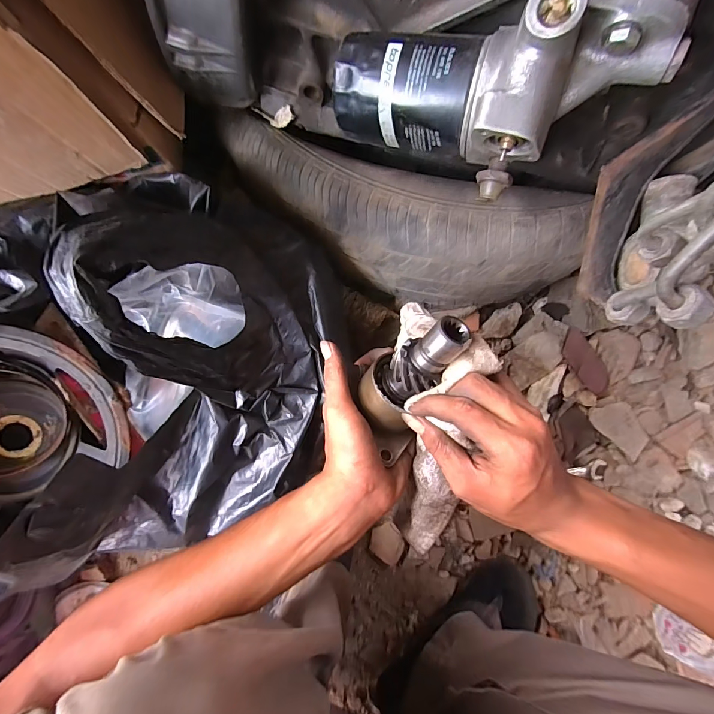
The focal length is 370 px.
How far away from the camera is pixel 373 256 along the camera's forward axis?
1.470ft

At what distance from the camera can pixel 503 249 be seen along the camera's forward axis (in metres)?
0.43

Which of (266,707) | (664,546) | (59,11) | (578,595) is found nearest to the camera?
(266,707)

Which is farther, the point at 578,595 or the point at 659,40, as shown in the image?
the point at 578,595

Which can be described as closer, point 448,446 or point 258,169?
point 448,446

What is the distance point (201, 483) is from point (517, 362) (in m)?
0.46

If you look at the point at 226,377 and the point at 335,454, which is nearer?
the point at 335,454

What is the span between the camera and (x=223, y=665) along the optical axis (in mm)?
163

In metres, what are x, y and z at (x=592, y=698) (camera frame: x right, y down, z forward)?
(0.178, 0.260, 0.278)

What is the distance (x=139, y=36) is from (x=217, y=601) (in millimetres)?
473

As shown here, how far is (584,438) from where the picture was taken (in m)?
0.56

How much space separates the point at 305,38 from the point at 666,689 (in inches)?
23.65

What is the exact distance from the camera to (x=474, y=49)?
0.27 m

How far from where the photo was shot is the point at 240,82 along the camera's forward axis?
1.183 ft

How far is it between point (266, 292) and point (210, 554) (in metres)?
0.24

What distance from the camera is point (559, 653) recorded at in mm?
340

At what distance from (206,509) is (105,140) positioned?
15.56 inches

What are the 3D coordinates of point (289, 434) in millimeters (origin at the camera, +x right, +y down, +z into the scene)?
(-77, 89, 419)

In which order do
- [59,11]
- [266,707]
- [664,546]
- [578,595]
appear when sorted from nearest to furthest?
[266,707]
[664,546]
[59,11]
[578,595]

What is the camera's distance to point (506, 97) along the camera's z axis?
247 mm

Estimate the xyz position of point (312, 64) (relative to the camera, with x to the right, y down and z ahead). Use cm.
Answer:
(-4.5, -28.8, 37.2)

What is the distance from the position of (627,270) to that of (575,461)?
1.001 ft

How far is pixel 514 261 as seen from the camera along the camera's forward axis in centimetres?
44.4
